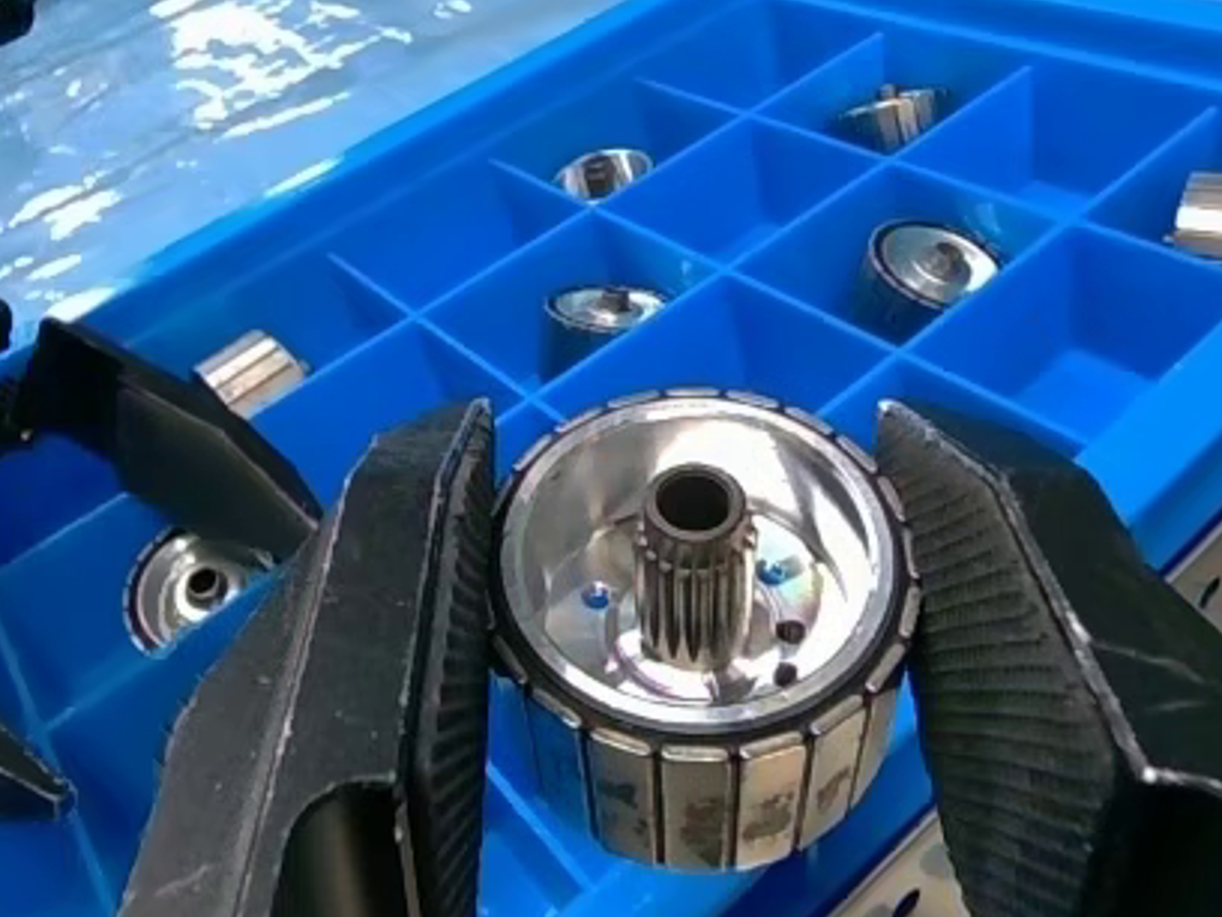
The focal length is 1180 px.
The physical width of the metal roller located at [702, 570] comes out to 30 millimeters.
